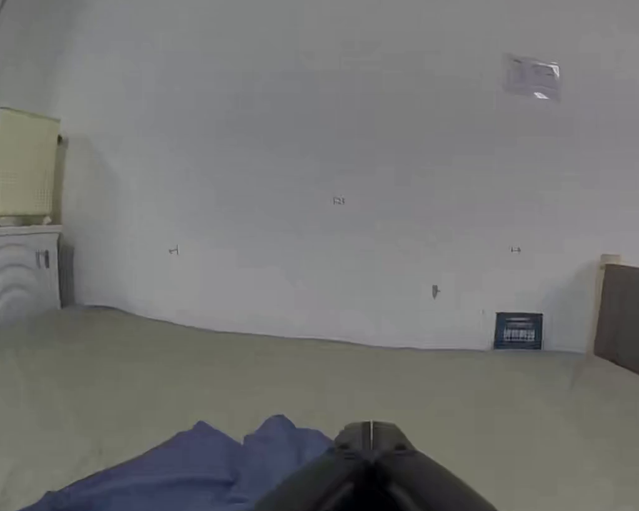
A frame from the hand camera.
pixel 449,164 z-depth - 1121mm
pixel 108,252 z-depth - 1435mm
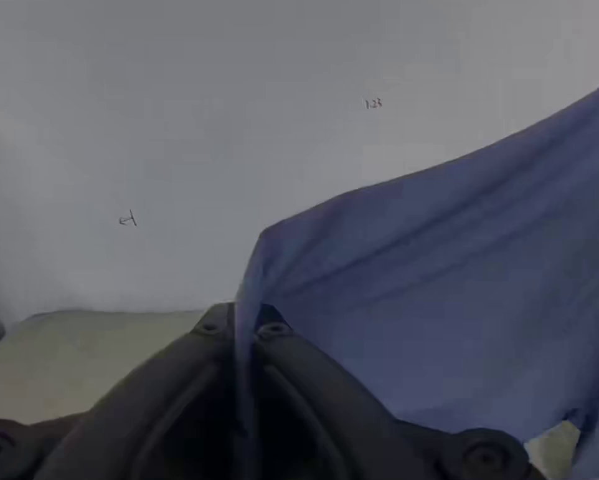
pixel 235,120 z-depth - 771mm
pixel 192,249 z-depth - 909mm
